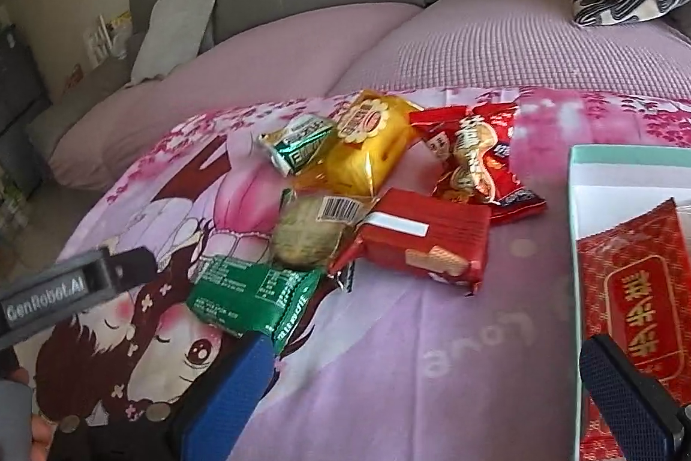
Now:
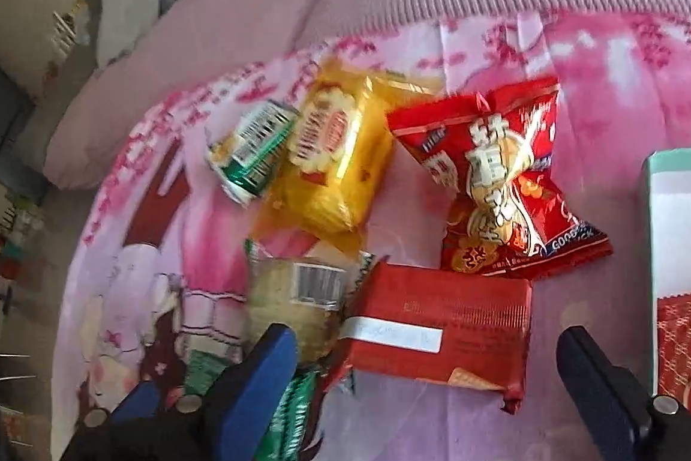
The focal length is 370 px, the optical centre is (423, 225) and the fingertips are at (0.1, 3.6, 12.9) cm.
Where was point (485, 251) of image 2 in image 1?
[460, 199]
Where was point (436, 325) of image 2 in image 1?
[424, 222]
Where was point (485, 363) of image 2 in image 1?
[456, 245]
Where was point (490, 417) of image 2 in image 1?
[455, 308]
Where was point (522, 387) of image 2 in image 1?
[481, 273]
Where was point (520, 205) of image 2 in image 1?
[486, 172]
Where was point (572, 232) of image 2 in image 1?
[520, 192]
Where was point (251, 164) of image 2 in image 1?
[296, 147]
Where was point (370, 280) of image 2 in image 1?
[383, 197]
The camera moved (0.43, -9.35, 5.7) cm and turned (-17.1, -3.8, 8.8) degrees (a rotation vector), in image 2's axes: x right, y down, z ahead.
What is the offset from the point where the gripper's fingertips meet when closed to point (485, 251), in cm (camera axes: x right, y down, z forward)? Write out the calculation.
In image 1: (460, 199)
Lens distortion: small
With the camera's turn undone = (460, 199) rotated by (17.1, 3.8, -8.8) degrees = (475, 74)
Parallax in y = 74 - 251 = -177 px
Pixels from centre = 74 - 225 = -151 px
Depth = (focal length * move down - pixels from centre * move ahead) / parallax = (370 * (-9.35) - (-151) * 5.7) / (-177) = (-3459.5 - (-860.7)) / (-177) = -2598.8 / (-177) = 14.7 cm
Right of the camera = (x - centre x) * depth / focal length = (485 - 423) * 14.7 / 370 = 2.5 cm
Down from the camera = (y - centre y) * depth / focal length = (251 - 225) * 14.7 / 370 = 1.0 cm
Offset = (right, down, depth) - fingertips = (2.5, 1.0, 14.7) - (0.1, 3.6, 12.9) = (2.4, -2.6, 1.8) cm
If I closed now, would that point be between the fingertips? no
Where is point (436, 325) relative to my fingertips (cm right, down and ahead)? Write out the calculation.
In image 1: (424, 222)
Lens distortion: small
With the camera's turn undone = (424, 222) rotated by (17.1, 3.8, -8.8) degrees = (440, 106)
Parallax in y = 106 - 325 = -219 px
Pixels from centre = 106 - 225 = -119 px
Depth = (focal length * move down - pixels from centre * move ahead) / parallax = (370 * (-9.35) - (-119) * 5.7) / (-219) = (-3459.5 - (-678.3)) / (-219) = -2781.2 / (-219) = 12.7 cm
Right of the camera = (x - centre x) * depth / focal length = (436 - 423) * 12.7 / 370 = 0.4 cm
Down from the camera = (y - centre y) * depth / focal length = (325 - 225) * 12.7 / 370 = 3.4 cm
Offset = (right, down, depth) - fingertips = (0.4, 3.4, 12.7) - (0.1, 3.6, 12.9) = (0.3, -0.2, -0.2) cm
If I closed now, would that point be between the fingertips? yes
